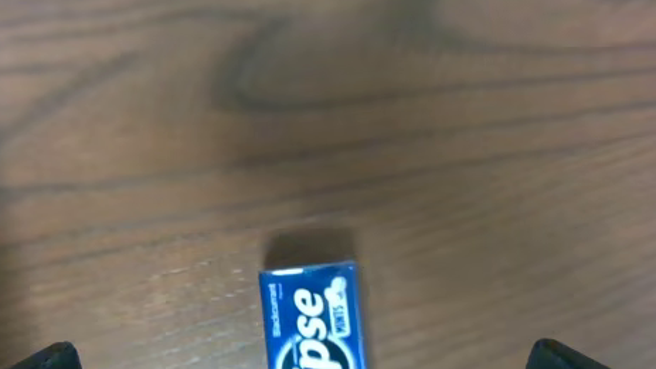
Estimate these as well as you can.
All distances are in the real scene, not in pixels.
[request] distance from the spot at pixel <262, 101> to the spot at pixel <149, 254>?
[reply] Close to 8.7 cm.
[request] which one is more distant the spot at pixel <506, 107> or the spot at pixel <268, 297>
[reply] Looks like the spot at pixel <506, 107>.
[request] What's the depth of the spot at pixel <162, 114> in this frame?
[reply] Around 21.2 cm.
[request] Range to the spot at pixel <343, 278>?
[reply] Its depth is about 18.0 cm.
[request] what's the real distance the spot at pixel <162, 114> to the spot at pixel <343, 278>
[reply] Straight line: 11.3 cm.
